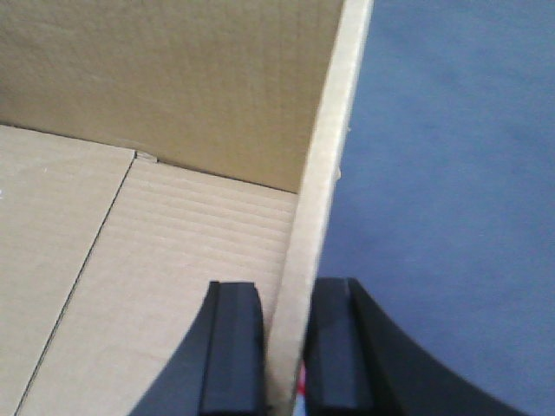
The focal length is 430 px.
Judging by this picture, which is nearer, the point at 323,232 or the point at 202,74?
the point at 323,232

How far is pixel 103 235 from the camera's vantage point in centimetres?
31.1

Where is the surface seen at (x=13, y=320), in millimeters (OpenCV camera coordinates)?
(-176, 84, 288)

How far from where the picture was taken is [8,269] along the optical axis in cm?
30.2

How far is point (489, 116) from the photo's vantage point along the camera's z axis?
58.6 centimetres

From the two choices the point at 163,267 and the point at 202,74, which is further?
the point at 163,267

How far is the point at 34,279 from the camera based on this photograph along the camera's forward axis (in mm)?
299

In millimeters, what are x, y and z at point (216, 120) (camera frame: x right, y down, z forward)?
(-38, -47, 269)

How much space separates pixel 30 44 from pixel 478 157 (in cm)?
49.6

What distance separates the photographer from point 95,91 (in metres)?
0.276

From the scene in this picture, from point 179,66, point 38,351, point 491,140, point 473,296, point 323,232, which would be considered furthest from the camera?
point 491,140

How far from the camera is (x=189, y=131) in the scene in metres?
0.288

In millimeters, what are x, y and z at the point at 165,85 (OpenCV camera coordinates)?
(-66, -64, 252)

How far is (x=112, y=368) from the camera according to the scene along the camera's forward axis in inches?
10.70

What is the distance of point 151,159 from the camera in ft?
1.099

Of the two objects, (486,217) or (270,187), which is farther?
(486,217)

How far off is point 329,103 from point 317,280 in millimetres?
45

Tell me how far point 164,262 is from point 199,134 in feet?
0.305

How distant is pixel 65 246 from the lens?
1.011ft

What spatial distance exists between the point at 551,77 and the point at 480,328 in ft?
1.430

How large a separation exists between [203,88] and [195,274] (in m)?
0.127

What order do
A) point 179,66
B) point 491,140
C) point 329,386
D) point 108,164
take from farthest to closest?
point 491,140
point 108,164
point 179,66
point 329,386

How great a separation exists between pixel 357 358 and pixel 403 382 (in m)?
0.015
